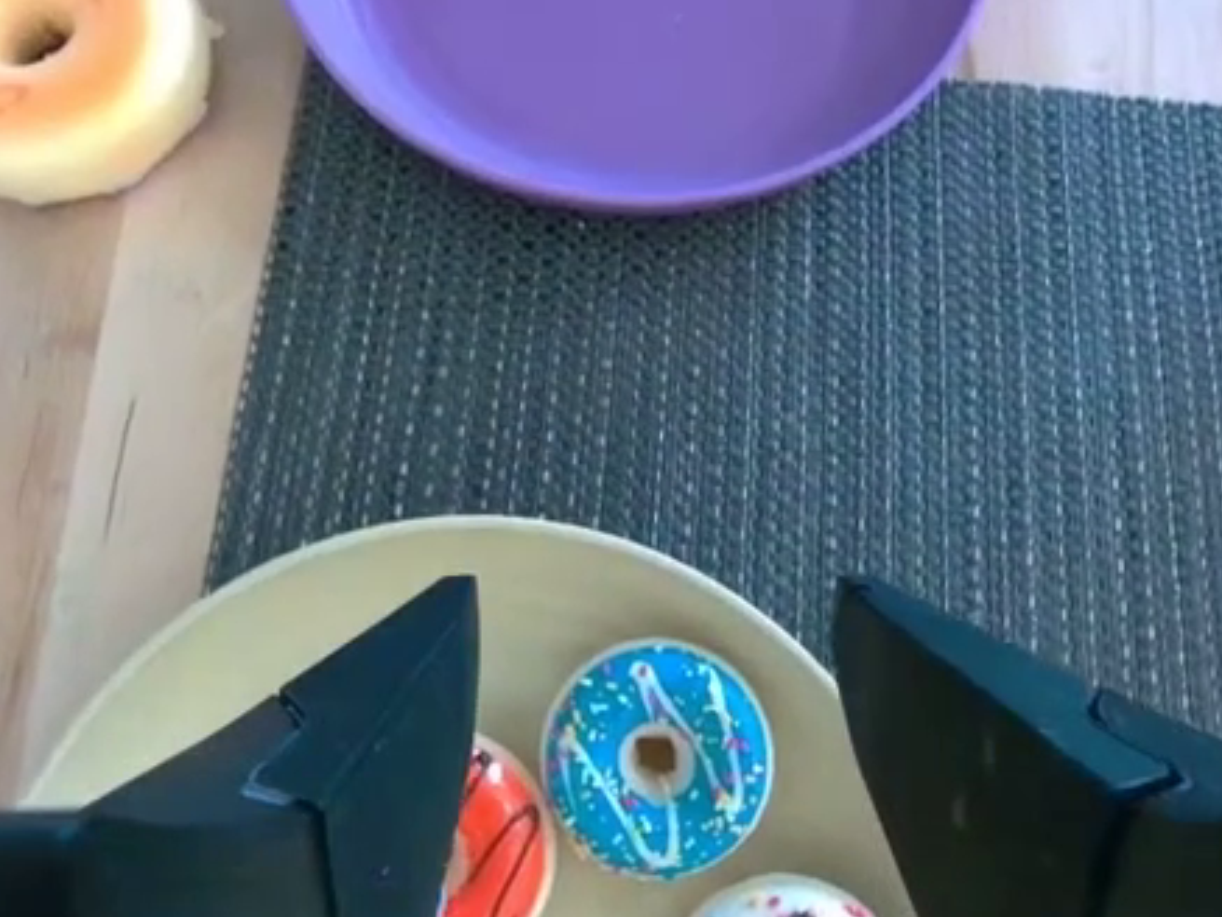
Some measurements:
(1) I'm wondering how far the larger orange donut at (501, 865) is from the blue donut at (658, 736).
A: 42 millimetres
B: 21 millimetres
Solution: A: 42 millimetres
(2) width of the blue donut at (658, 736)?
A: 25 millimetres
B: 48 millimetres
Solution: B: 48 millimetres
